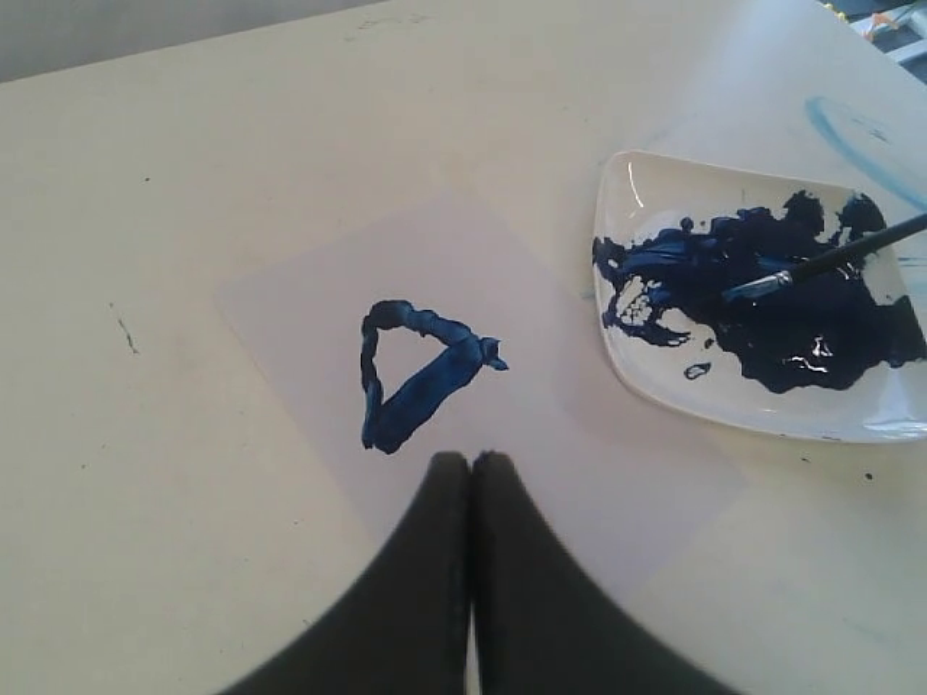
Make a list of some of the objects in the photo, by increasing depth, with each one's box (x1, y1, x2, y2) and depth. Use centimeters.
- white sheet of paper: [219, 194, 743, 597], 42.8 cm
- white plate: [592, 152, 927, 443], 56.1 cm

